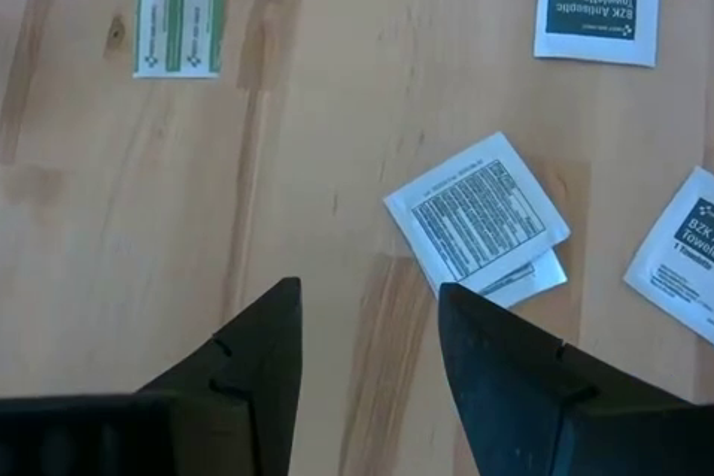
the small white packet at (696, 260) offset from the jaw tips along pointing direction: 7.4 cm
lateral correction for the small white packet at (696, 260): right
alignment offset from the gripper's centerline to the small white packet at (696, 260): right 13.2 cm, then down 2.4 cm
